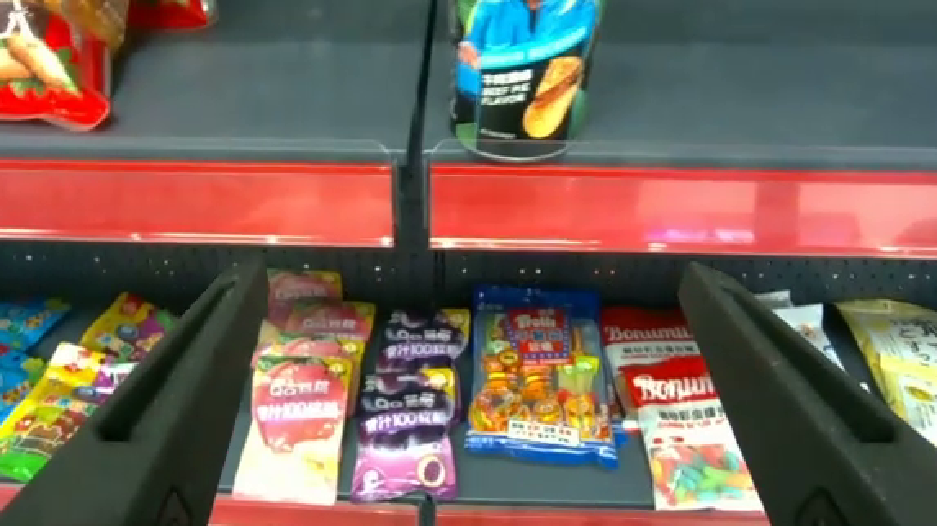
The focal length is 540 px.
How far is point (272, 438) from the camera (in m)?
0.592
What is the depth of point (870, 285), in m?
0.717
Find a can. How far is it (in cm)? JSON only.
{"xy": [524, 40], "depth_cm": 21.5}
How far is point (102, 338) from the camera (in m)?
0.695
